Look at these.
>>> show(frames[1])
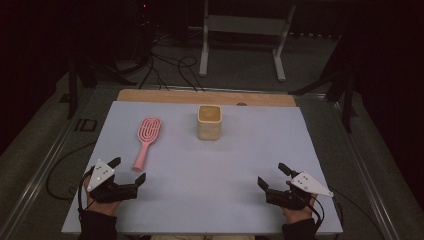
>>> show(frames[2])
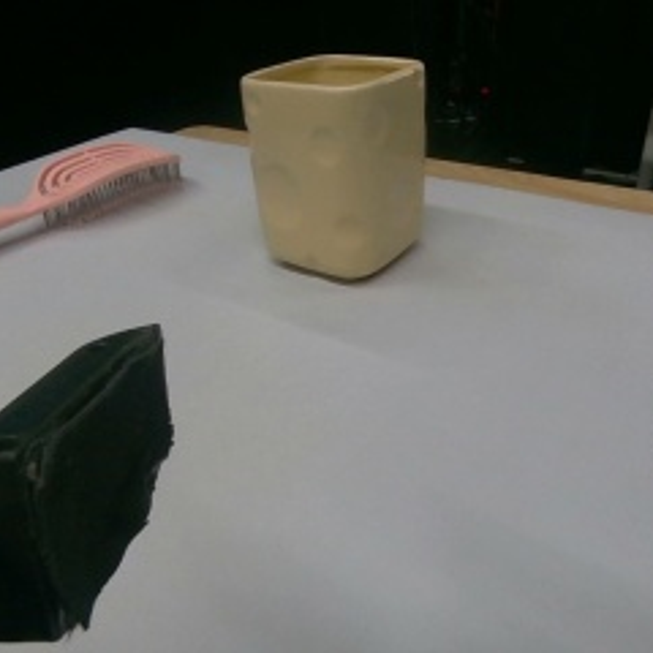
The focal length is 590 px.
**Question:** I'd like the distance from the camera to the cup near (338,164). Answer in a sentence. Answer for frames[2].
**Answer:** That's 30.2 cm.

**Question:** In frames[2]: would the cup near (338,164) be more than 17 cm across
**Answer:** no

